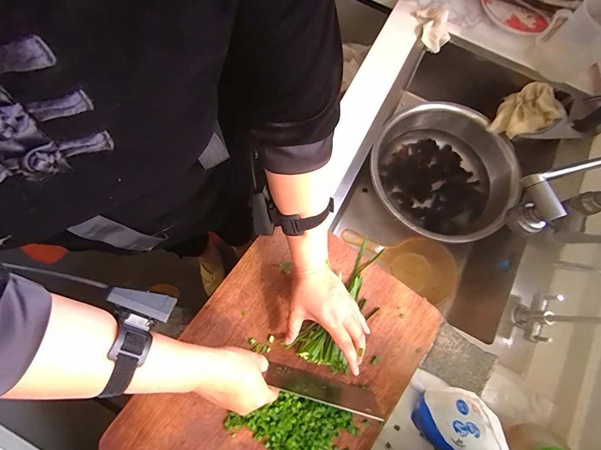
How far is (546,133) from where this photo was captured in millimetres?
705

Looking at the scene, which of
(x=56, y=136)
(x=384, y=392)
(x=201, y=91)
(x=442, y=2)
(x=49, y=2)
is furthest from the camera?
(x=442, y=2)

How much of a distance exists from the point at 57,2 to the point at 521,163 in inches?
35.17

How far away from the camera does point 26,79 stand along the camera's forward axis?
155mm

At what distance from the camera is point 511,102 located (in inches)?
28.83

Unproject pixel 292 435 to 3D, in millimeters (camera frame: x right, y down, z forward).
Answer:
(-12, 319, 477)

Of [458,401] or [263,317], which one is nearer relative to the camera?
[458,401]

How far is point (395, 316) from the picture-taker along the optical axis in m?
0.546

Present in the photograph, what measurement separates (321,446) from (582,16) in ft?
2.967

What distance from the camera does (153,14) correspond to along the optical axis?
0.161 m

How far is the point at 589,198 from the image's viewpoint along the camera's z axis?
0.548 meters

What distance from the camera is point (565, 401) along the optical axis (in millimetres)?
532

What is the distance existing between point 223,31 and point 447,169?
31.33 inches

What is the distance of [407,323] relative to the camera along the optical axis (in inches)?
21.39

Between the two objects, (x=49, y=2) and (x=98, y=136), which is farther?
(x=98, y=136)

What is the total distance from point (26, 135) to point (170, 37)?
0.314 ft

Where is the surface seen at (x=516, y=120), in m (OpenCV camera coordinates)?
(0.473, -0.229, 0.692)

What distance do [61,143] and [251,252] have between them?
403 mm

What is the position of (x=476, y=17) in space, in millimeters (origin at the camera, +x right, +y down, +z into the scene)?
(419, -494, 749)

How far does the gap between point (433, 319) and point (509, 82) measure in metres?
0.661

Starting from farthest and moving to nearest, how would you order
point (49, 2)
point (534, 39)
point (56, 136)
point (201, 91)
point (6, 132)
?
point (534, 39) → point (201, 91) → point (56, 136) → point (6, 132) → point (49, 2)

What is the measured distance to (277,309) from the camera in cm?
54.5
